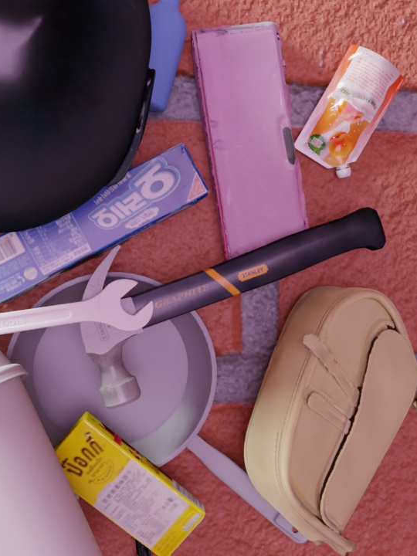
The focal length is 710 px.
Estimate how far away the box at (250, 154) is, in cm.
70.9
